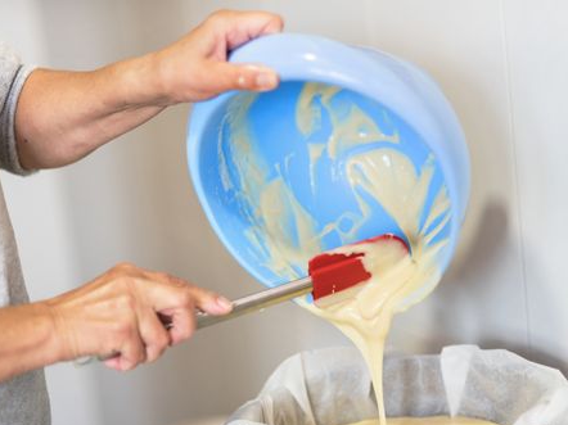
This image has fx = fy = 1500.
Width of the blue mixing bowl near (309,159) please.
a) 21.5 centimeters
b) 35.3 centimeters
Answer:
a
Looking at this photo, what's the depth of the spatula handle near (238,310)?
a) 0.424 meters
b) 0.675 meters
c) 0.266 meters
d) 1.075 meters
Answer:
d
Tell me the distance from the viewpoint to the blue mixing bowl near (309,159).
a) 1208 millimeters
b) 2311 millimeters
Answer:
a
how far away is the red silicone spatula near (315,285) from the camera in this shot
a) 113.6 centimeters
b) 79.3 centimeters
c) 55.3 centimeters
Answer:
a
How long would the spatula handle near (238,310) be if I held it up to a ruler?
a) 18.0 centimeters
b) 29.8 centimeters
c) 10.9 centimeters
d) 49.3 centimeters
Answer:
a
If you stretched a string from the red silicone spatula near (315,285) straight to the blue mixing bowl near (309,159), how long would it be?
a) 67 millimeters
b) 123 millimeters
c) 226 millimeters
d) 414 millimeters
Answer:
b
